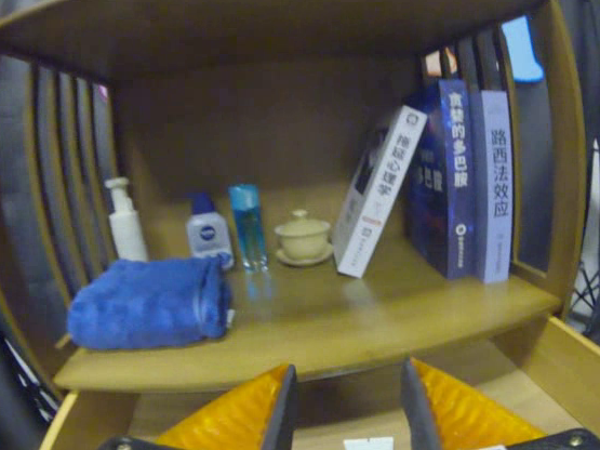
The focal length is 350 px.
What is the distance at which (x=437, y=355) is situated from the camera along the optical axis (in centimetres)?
39.4

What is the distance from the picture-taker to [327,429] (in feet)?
1.01

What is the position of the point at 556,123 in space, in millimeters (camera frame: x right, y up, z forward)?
(245, 118, 266)

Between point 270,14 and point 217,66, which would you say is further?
point 217,66

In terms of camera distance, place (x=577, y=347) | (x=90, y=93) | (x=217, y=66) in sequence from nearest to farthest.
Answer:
(x=577, y=347)
(x=90, y=93)
(x=217, y=66)

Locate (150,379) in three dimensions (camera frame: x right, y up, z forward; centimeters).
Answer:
(-13.7, -15.3, 26.7)

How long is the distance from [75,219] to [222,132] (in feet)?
0.92

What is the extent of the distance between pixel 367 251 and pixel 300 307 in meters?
0.12

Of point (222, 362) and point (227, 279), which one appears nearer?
point (222, 362)

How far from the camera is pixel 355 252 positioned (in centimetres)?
43.4

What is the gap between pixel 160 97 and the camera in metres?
0.52

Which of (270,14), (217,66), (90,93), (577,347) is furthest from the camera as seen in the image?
(217,66)

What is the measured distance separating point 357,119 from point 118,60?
39.4cm

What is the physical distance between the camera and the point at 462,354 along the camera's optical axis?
38.3cm

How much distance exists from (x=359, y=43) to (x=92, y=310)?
51.7 cm

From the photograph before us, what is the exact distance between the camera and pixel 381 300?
0.37 metres

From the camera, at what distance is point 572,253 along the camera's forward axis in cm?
27.1

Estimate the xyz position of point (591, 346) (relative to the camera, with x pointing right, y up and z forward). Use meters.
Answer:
(0.261, -0.129, 0.222)

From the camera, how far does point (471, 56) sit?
1.250 ft

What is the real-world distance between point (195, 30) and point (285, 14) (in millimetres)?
109

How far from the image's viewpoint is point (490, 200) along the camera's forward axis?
33.9 cm

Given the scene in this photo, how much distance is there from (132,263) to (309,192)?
1.014ft

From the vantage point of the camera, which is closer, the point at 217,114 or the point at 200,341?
the point at 200,341
